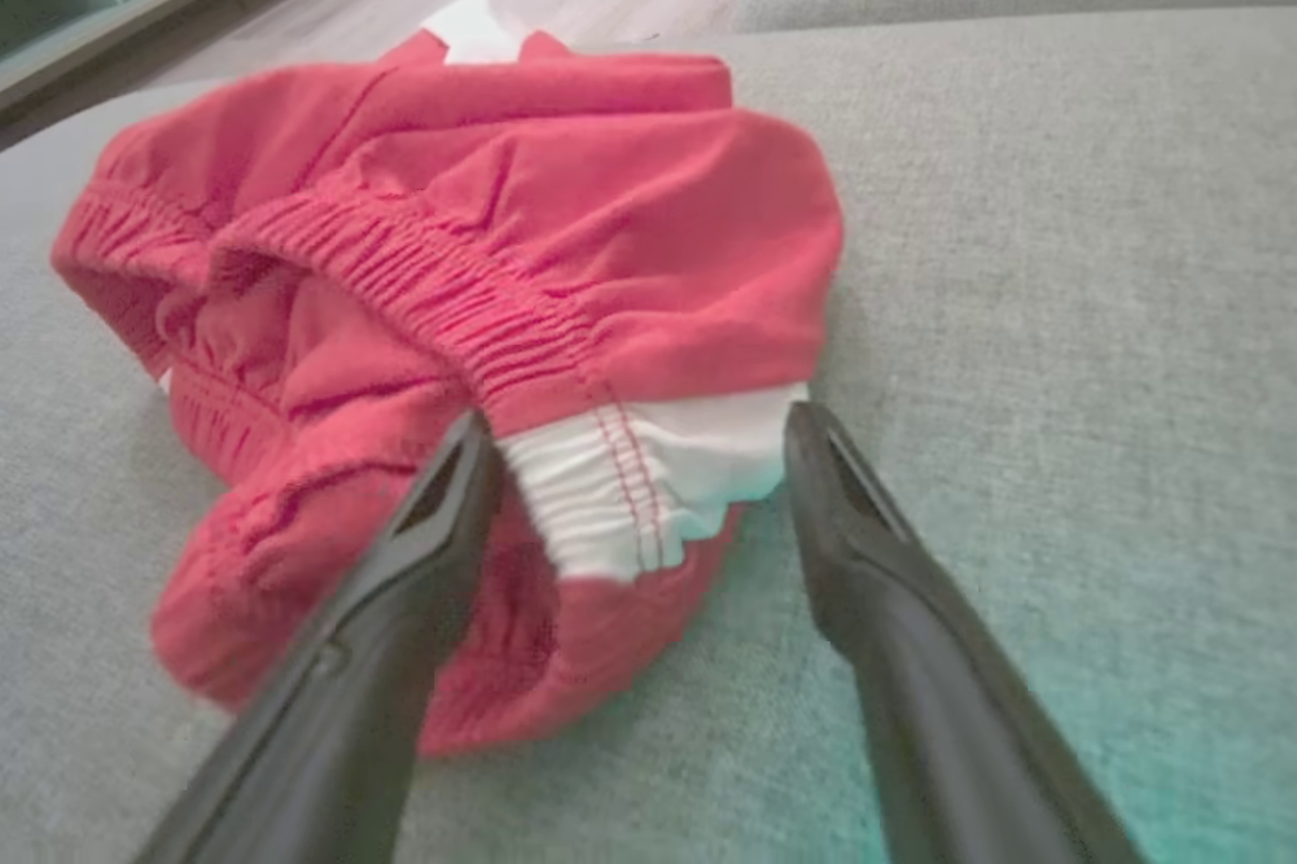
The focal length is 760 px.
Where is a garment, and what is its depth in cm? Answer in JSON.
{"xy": [402, 240], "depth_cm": 12.0}
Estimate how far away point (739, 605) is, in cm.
11.8
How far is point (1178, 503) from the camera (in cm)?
11.3
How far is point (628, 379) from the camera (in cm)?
10.3
